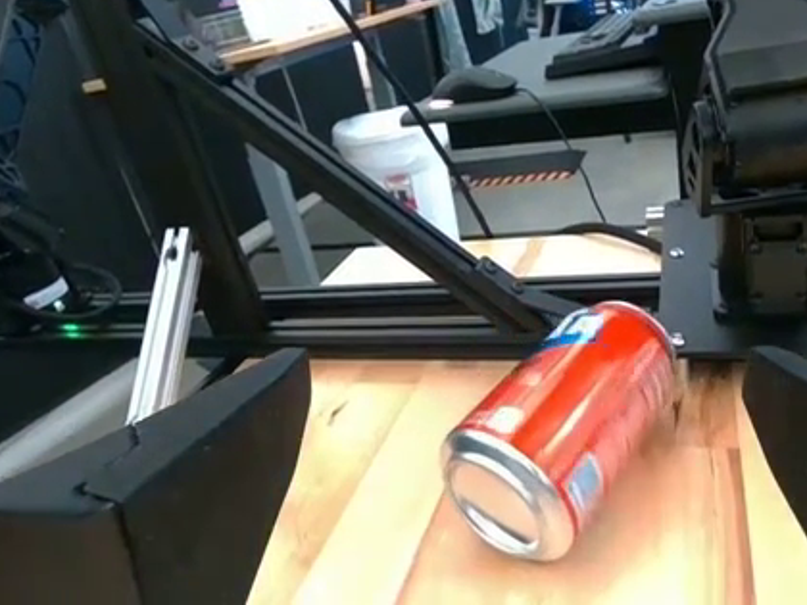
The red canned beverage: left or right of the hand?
Right.

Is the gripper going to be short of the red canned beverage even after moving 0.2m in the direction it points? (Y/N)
N.

